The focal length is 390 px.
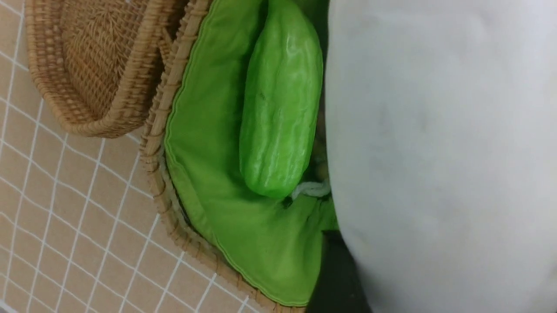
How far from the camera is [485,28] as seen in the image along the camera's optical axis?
0.077 meters

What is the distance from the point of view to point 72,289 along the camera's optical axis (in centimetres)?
48.6

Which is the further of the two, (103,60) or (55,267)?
(55,267)

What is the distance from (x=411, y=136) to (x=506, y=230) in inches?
1.12

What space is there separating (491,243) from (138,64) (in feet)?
0.677

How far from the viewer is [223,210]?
23.2 centimetres

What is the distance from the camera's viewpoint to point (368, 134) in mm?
86

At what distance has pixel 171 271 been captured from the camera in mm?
421

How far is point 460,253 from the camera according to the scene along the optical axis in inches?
3.33

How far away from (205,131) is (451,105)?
0.561 ft

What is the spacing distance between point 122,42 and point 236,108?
0.333 feet

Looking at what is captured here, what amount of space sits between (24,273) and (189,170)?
0.429 meters

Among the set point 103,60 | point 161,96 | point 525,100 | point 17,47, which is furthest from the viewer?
point 17,47

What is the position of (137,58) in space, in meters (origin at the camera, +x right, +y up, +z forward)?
(-0.083, 0.059, 0.227)

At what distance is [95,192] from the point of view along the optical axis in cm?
42.4

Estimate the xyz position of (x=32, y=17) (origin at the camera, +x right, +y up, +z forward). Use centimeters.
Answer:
(-20.0, 11.5, 31.6)

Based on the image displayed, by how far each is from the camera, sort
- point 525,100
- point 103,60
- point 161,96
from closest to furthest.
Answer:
point 525,100 < point 161,96 < point 103,60

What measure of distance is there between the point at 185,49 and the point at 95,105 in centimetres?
13.8

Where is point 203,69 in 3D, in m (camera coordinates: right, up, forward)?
(-0.041, 0.048, 0.208)

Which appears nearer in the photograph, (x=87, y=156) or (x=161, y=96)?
(x=161, y=96)

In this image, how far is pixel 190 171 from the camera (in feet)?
0.723

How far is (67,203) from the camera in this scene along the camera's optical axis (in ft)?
1.458

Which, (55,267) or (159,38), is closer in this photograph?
(159,38)
